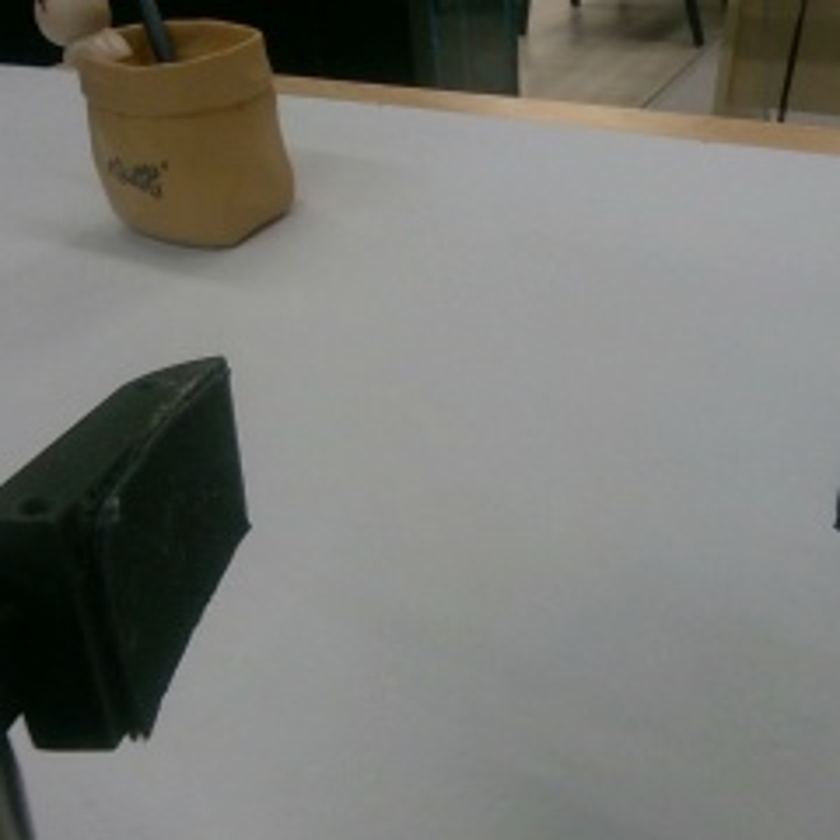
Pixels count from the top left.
(1) Does the tan cup seen at (x=183, y=113) fit in 14 cm of space side to side?
Solution: Yes
(2) I want to know how far the tan cup seen at (x=183, y=113) is from the camera. In cm, please.
Solution: 29.5
